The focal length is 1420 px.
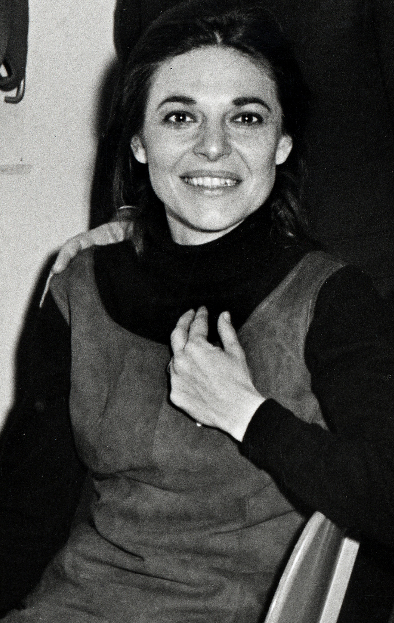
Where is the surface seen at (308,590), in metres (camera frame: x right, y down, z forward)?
(0.09, 0.22, 1.15)

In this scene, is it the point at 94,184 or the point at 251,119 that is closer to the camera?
the point at 251,119

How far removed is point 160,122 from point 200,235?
0.11 metres

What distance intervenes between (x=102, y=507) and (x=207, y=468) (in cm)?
11

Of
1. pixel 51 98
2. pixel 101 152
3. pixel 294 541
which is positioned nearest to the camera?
pixel 294 541

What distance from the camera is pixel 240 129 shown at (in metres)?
1.34

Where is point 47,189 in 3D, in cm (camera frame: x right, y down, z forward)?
(-21, -17, 200)

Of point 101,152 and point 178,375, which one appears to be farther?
point 101,152

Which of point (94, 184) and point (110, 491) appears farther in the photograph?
point (94, 184)

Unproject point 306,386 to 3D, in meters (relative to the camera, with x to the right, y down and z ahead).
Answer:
(0.10, 0.07, 1.29)

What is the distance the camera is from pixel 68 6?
1946 mm

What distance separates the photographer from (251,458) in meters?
1.22

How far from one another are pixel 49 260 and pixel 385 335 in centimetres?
88

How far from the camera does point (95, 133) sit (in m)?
2.02

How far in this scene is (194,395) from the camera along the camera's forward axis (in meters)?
1.27

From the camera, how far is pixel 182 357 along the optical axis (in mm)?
1278

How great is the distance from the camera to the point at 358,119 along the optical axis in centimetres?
147

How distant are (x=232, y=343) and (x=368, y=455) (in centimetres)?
17

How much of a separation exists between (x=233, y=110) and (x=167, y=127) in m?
0.07

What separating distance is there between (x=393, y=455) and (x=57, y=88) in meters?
0.95

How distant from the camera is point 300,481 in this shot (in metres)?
1.18

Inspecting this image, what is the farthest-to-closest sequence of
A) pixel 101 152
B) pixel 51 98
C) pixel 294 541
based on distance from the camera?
pixel 51 98 > pixel 101 152 > pixel 294 541

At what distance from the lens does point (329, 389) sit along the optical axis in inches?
48.9
